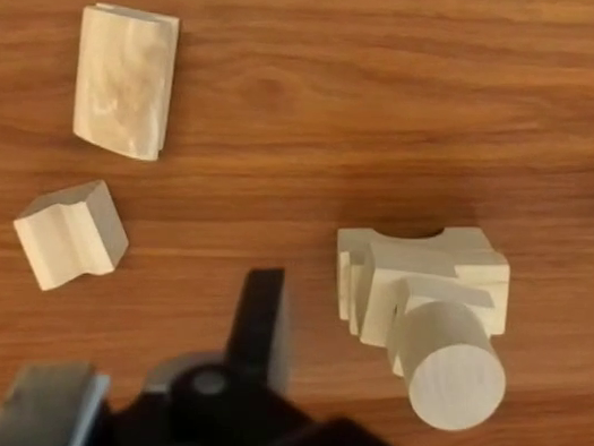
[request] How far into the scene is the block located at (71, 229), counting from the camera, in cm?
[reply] 32.3
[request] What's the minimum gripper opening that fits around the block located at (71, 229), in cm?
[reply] 3.7
